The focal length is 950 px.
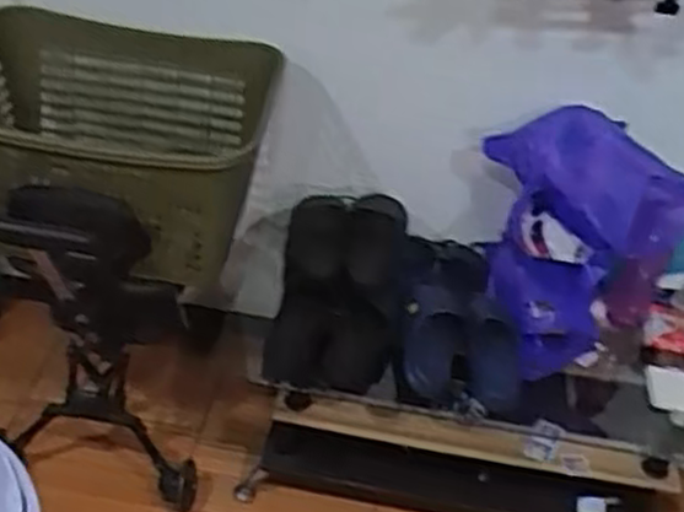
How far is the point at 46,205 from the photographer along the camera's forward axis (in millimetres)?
1479

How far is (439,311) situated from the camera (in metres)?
1.714

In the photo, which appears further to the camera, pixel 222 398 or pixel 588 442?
pixel 222 398

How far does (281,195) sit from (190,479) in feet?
1.964

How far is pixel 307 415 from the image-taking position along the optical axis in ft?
5.798

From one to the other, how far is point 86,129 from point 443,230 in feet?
2.434

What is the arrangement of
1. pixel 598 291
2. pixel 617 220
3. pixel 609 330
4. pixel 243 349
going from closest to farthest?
pixel 617 220 → pixel 598 291 → pixel 609 330 → pixel 243 349

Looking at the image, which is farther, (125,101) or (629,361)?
(629,361)

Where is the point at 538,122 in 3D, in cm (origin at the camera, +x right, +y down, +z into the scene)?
(36.3, -24.7, 177.3)

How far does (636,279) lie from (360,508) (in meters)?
0.699

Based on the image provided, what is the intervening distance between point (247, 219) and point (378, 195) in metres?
0.315

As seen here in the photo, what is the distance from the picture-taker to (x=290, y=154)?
1920 millimetres

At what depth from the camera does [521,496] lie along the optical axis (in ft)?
6.146

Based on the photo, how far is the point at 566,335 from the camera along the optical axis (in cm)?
181.8

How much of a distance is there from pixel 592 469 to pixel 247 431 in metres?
0.697

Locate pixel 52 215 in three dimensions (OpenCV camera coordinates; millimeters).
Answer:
(-464, -65, 1502)

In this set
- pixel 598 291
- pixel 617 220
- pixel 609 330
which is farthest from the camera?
pixel 609 330

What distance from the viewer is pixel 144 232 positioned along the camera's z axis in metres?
1.533

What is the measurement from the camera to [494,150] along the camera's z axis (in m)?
1.774

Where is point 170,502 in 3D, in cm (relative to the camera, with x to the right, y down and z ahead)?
(-33.8, 48.5, 183.5)

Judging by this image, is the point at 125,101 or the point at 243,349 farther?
the point at 243,349

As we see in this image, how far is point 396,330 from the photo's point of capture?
1753 mm

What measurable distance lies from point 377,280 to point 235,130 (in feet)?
1.267
